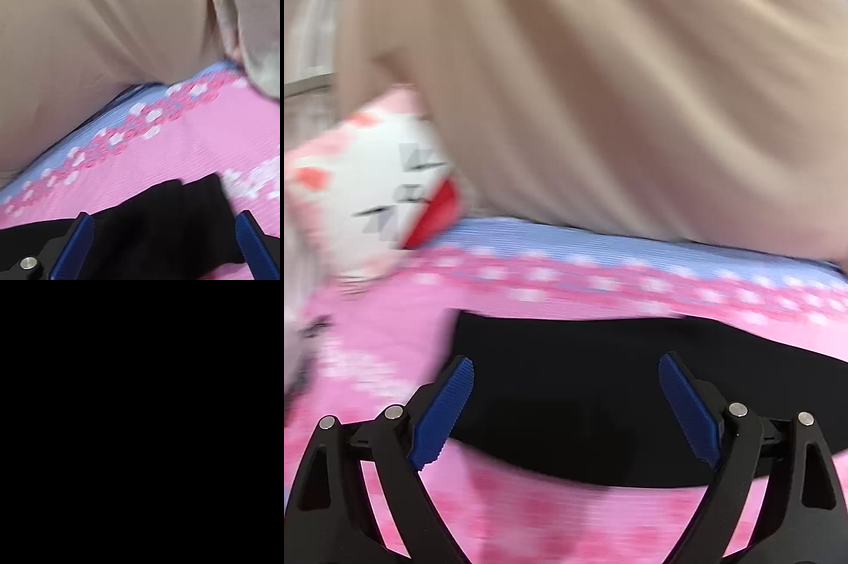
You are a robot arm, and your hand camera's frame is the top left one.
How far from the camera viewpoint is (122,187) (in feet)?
1.192

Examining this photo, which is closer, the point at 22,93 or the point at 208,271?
the point at 208,271

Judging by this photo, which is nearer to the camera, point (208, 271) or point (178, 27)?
point (208, 271)

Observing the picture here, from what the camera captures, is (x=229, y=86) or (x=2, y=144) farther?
(x=2, y=144)

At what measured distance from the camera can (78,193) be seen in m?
0.423

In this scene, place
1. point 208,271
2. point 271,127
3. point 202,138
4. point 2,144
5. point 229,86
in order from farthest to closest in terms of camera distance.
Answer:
point 2,144 > point 229,86 > point 202,138 > point 271,127 > point 208,271

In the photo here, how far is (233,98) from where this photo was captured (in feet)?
1.283

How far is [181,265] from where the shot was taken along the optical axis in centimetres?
20.1

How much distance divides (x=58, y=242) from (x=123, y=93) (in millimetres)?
551

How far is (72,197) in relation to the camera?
0.424 metres

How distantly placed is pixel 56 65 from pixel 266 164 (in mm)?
465

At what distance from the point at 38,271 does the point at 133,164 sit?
329mm

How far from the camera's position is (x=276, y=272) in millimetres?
61

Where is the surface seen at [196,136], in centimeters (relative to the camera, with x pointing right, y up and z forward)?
(9.0, 0.6, 36.6)

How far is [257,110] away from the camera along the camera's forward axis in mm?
338

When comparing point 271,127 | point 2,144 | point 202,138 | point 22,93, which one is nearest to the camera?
point 271,127

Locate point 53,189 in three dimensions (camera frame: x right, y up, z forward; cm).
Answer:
(-20.0, -10.9, 49.7)

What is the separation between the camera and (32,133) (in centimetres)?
58.3

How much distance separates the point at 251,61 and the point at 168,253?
1.163 ft

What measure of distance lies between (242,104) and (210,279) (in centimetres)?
29.1

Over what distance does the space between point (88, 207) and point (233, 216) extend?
24.4 centimetres

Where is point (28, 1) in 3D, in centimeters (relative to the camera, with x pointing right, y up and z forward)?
(-24.3, 29.5, 38.5)

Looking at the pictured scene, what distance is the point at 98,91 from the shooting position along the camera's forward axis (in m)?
0.562
